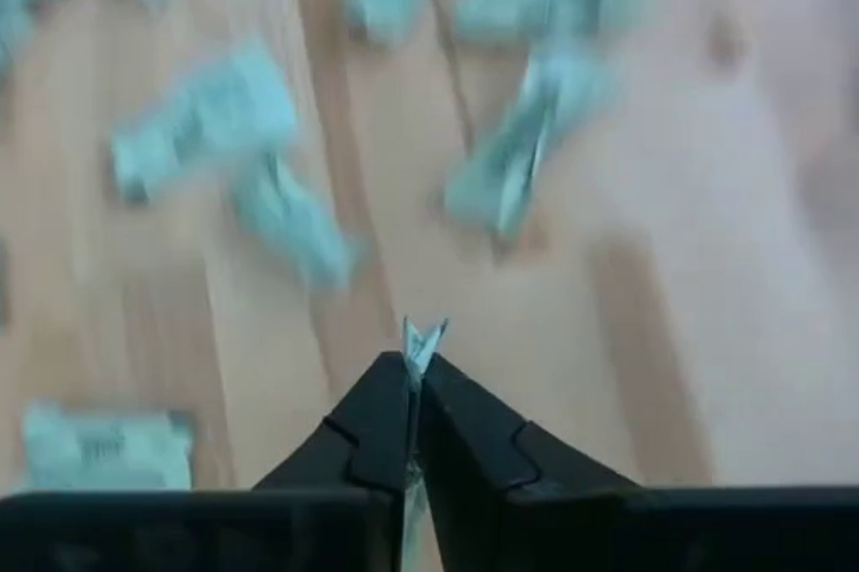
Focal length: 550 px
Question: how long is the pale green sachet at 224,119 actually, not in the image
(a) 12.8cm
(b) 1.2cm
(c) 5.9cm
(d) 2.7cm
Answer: c

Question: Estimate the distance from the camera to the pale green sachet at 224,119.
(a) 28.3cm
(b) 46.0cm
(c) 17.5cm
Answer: c

